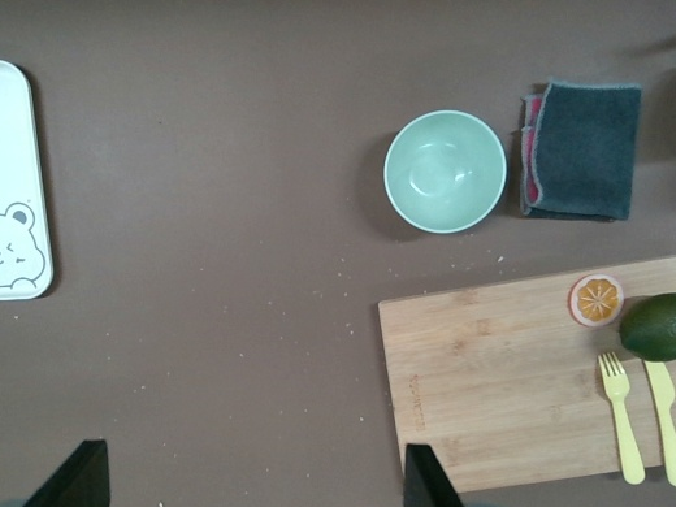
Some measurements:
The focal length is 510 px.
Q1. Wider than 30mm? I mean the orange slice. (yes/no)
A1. yes

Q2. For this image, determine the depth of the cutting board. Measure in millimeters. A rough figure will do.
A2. 564mm

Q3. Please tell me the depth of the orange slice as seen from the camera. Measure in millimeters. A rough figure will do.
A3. 541mm

